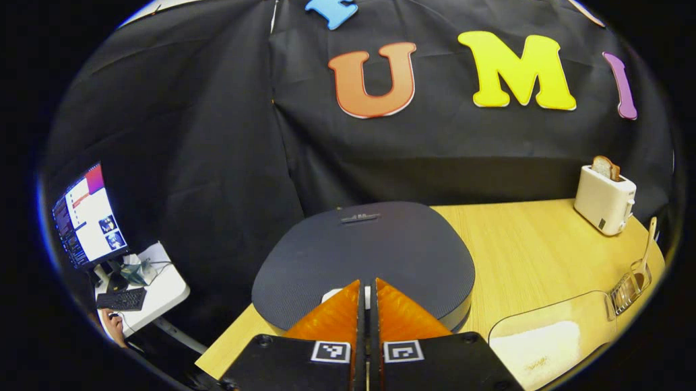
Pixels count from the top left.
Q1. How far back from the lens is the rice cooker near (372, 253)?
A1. 19 centimetres.

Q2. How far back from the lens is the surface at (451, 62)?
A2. 42 centimetres.

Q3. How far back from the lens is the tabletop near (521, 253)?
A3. 31 centimetres.

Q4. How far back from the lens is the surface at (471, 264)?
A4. 14 centimetres.

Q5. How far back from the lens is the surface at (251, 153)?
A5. 76 centimetres.

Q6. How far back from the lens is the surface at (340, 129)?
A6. 67 centimetres.

